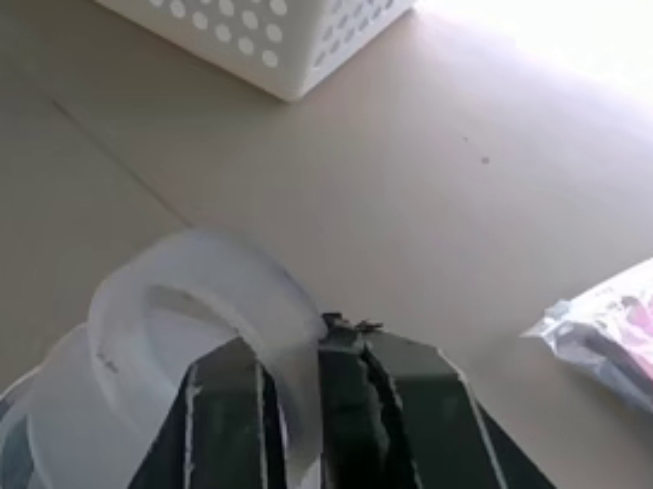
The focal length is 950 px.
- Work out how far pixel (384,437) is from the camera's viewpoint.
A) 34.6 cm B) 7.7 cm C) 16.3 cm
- B
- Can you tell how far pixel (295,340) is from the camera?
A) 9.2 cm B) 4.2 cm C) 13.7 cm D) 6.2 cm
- A
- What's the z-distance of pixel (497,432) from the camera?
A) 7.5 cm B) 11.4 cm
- A
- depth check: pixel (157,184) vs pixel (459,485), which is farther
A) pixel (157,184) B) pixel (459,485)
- A
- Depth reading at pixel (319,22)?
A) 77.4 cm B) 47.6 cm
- B
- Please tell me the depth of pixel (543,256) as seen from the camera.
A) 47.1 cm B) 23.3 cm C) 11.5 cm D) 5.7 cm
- A
